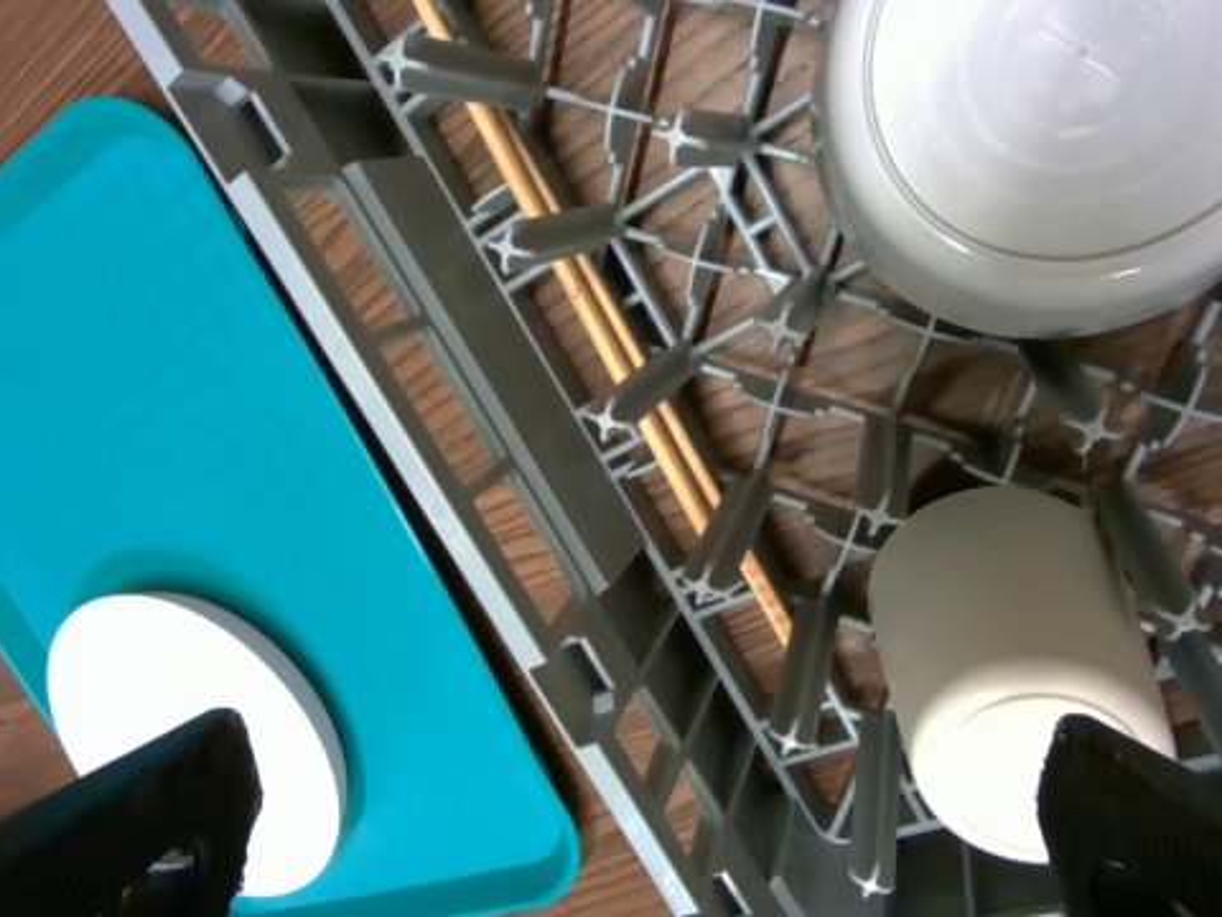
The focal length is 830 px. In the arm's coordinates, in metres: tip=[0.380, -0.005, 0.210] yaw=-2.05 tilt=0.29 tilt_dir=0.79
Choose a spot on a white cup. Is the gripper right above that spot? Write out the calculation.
White cup: pixel (1004, 622)
Spot straight below the gripper: (816, 361)
Offset right in the picture ≈ 0.056 m
Offset up in the picture ≈ -0.035 m
Picture right, in the arm's axes = (cos(yaw), sin(yaw)) = (cos(-2.05), sin(-2.05)) = (-0.461, -0.887)
Picture up, in the arm's axes = (-sin(yaw), cos(yaw)) = (0.887, -0.461)
Move = offset right × picture right + offset up × picture up = 0.056 × (-0.461, -0.887) + (-0.035) × (0.887, -0.461) = (-0.057, -0.034) m
Target = tip + move = (0.380, -0.005) + (-0.057, -0.034) = (0.323, -0.039) m
Length of the move = √((-0.057)² + (-0.034)²) = 0.066 m
Lined up (within 0.02 m)? 0.066 ≥ 0.02, so no
